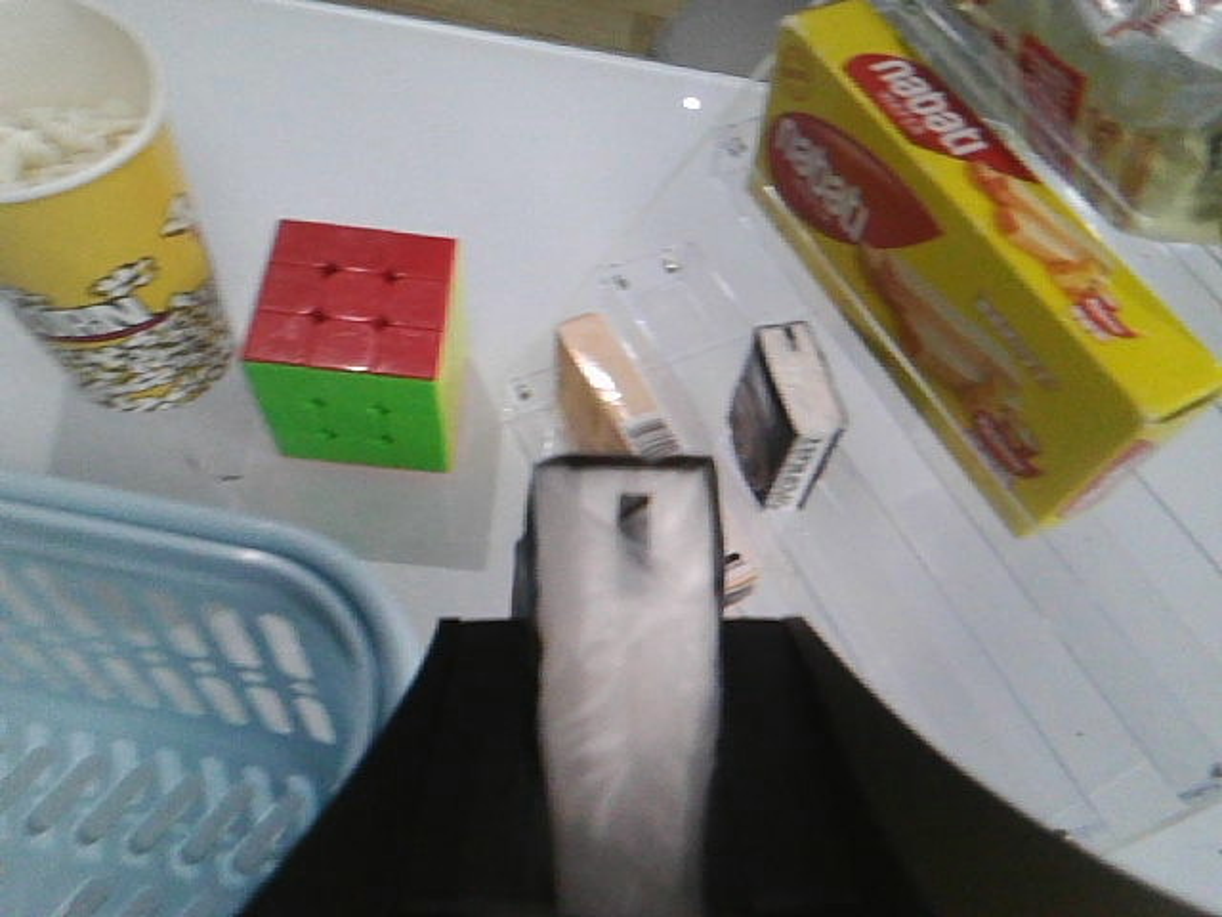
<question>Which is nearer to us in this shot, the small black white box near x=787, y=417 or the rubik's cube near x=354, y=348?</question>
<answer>The small black white box, by the look of it.</answer>
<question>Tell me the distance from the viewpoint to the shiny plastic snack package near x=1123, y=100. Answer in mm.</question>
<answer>The camera is 282mm from the shiny plastic snack package near x=1123, y=100.</answer>
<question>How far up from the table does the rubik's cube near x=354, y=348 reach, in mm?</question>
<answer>I'd say 92mm.</answer>
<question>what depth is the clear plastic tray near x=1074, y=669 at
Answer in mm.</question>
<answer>About 489mm.</answer>
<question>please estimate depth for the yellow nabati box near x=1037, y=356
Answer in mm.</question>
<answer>I'd say 307mm.</answer>
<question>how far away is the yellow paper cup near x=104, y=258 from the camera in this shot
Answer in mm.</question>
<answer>Estimated at 392mm.</answer>
